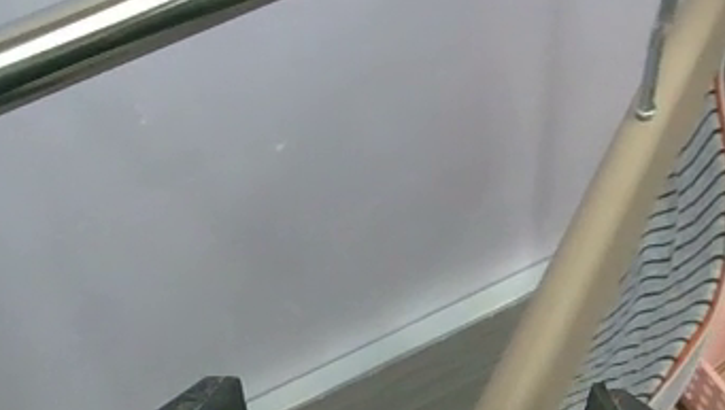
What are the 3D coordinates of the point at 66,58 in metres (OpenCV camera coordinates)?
(-0.038, -0.019, 0.124)

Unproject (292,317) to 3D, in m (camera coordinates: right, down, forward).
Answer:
(-0.051, 0.084, 0.676)

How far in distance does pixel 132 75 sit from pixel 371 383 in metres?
0.331

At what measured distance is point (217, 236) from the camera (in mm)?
585

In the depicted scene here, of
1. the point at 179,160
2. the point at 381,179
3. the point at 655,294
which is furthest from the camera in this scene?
the point at 381,179

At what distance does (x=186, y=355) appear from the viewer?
64.8 cm

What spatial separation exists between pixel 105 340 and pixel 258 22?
241 mm

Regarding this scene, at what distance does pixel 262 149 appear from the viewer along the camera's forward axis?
55.3cm

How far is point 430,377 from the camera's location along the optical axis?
70.8 centimetres

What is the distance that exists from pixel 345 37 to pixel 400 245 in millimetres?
197

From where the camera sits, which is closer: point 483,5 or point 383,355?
point 483,5

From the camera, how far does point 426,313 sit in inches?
29.49

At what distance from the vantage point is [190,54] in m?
0.487

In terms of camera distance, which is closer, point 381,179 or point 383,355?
point 381,179

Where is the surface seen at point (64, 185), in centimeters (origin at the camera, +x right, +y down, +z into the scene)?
(-15.8, -0.9, 50.6)

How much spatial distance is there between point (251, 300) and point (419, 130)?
16.5cm

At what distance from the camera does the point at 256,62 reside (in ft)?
1.669

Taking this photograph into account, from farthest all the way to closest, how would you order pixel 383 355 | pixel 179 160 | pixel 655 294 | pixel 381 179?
pixel 383 355 → pixel 381 179 → pixel 179 160 → pixel 655 294

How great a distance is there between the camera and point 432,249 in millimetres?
699

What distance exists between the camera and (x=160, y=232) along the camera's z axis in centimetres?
55.9

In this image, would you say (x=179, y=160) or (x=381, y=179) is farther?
(x=381, y=179)

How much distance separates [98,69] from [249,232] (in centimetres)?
46.9
